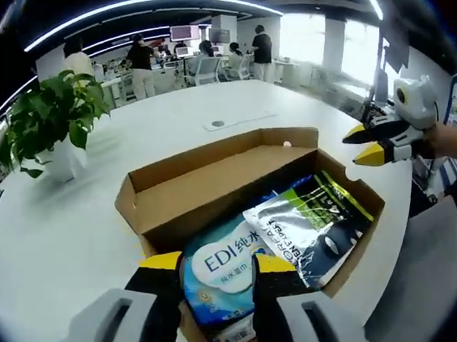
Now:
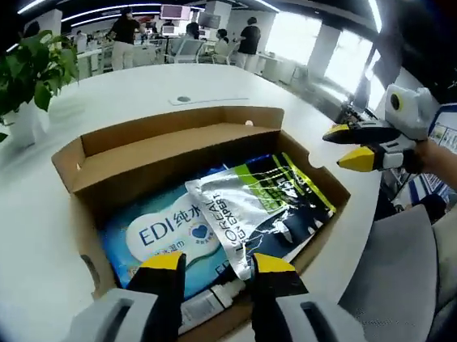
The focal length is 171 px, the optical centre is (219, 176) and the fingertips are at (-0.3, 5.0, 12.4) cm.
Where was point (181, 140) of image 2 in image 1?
[228, 169]
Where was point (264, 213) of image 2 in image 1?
[314, 232]
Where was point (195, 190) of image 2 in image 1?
[252, 218]
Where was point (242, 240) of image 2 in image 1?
[297, 258]
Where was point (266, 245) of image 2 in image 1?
[317, 259]
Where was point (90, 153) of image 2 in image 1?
[139, 189]
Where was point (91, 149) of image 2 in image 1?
[141, 185]
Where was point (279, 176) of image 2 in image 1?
[322, 194]
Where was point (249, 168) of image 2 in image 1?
[296, 191]
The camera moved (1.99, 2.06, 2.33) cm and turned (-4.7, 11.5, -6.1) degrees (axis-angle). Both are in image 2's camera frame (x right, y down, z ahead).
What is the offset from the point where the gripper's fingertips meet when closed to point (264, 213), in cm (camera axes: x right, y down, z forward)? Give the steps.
In image 1: (314, 232)
Lens distortion: too large to triangulate
Depth ≈ 16.8 cm
Right of the camera ≈ 4.6 cm
Down from the camera ≈ 3.9 cm
Offset = (right, down, depth) − fingertips = (4.6, 3.9, 16.8) − (-0.3, 5.0, 12.4) = (4.9, -1.1, 4.4) cm
Between the fingers? no
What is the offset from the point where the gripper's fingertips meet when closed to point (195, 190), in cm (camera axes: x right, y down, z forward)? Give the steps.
In image 1: (252, 218)
Lens distortion: too large to triangulate
Depth ≈ 17.9 cm
Right of the camera = (x − centre x) × depth ÷ focal length = (195 − 219) × 17.9 ÷ 171 = -2.5 cm
Down from the camera = (y − centre y) × depth ÷ focal length = (190 − 176) × 17.9 ÷ 171 = 1.5 cm
Offset = (right, down, depth) − fingertips = (-2.5, 1.5, 17.9) − (-0.3, 5.0, 12.4) = (-2.2, -3.5, 5.5) cm
Between the fingers? no
